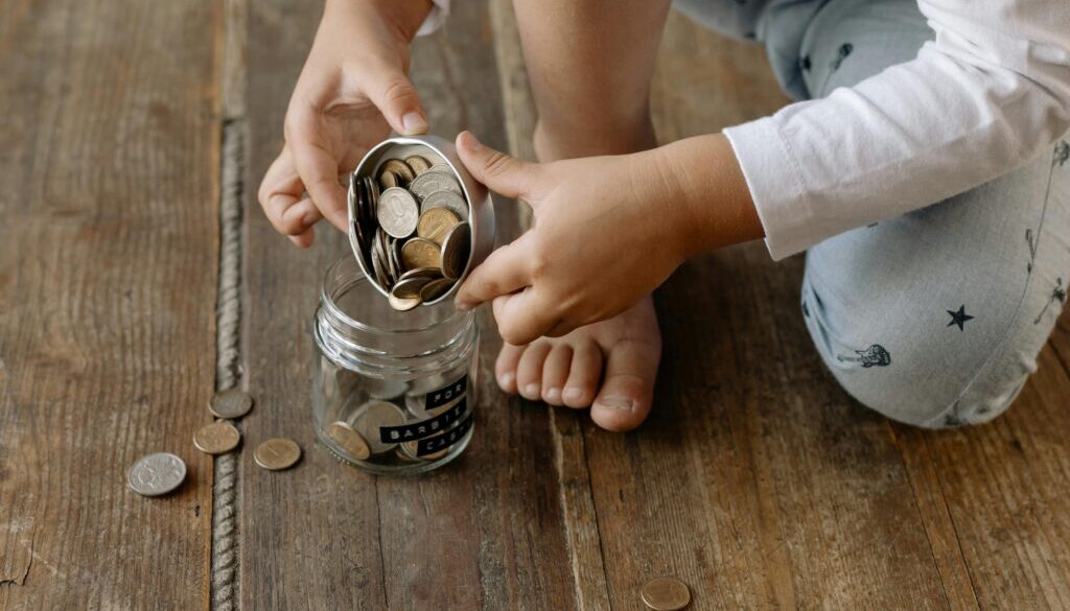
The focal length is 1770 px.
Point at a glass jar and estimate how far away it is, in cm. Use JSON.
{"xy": [392, 377], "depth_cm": 72.0}
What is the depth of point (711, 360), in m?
0.803
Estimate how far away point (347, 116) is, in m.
0.745
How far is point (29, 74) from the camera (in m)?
0.931
